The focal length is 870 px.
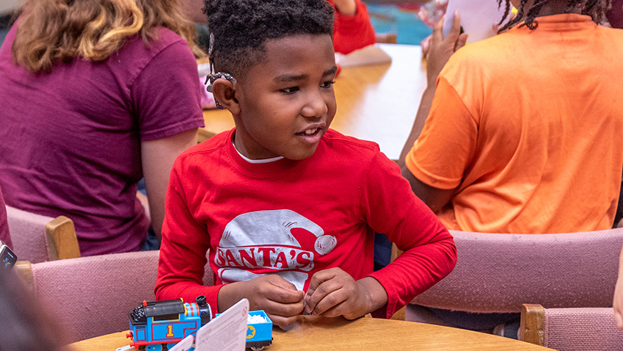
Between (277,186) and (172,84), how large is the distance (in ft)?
1.91

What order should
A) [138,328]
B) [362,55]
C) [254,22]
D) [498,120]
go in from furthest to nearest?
[362,55]
[498,120]
[254,22]
[138,328]

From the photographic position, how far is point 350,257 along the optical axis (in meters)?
1.48

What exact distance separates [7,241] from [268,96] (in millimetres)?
602

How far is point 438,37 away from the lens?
7.44ft

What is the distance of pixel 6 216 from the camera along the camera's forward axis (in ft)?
5.31

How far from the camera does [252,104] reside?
1427 millimetres

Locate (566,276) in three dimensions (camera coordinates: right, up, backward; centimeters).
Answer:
(45, -18, -160)

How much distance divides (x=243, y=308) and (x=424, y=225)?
51cm

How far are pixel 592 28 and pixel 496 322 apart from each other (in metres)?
0.62

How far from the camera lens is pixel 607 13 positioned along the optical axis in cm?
283

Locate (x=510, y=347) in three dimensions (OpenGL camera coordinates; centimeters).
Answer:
(29, -25, -130)

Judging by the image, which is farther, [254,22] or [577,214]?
[577,214]

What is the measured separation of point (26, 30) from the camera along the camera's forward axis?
6.50ft

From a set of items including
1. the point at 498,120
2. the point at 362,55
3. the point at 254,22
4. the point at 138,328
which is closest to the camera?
the point at 138,328

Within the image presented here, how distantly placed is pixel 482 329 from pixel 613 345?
42 centimetres

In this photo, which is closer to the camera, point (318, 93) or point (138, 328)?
point (138, 328)

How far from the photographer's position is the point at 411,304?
73.1 inches

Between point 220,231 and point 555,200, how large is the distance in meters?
0.74

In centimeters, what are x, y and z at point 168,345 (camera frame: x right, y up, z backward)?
(-20, -24, -123)

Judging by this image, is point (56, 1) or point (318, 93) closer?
point (318, 93)

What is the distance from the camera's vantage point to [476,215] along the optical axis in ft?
6.17

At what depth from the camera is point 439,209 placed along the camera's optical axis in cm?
193
